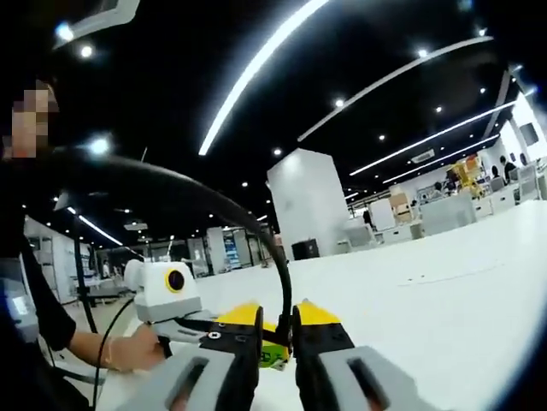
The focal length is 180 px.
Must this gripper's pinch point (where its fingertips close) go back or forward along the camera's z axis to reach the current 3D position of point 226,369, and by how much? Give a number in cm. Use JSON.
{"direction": "back", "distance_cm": 8.6}

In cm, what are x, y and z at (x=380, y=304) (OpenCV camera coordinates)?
(20.5, 16.8, 28.0)

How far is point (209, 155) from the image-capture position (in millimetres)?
3289

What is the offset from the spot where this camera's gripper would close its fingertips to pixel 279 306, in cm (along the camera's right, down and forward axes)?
(-0.2, 18.4, 32.4)

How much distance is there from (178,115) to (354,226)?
3062 millimetres

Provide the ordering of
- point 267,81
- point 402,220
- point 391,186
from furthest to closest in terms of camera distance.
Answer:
point 391,186
point 402,220
point 267,81

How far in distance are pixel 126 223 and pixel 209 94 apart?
5.050m

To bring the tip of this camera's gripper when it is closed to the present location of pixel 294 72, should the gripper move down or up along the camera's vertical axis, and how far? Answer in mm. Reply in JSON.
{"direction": "up", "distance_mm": 1960}

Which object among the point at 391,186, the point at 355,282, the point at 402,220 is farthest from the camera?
the point at 391,186

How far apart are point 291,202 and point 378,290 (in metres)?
3.044

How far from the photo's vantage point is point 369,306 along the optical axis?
28.8 centimetres

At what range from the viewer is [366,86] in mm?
2031

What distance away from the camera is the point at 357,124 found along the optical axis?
306.9cm

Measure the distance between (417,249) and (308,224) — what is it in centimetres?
251.7

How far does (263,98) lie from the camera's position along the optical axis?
2.203 m

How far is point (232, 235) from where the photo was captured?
5345 millimetres

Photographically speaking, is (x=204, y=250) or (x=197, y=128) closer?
(x=197, y=128)

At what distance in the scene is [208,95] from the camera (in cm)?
188.5

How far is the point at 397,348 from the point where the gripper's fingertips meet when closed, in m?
0.171

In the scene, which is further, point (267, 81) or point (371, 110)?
point (371, 110)

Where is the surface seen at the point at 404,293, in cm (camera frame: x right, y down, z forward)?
(26.3, 15.3, 27.6)

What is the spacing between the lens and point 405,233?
72.56 inches

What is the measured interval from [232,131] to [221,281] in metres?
2.568

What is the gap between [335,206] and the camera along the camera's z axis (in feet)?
10.765

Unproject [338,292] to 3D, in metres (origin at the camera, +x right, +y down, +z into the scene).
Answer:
(0.170, 0.200, 0.437)

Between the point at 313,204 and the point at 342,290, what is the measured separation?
2.611 metres

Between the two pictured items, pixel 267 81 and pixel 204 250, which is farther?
pixel 204 250
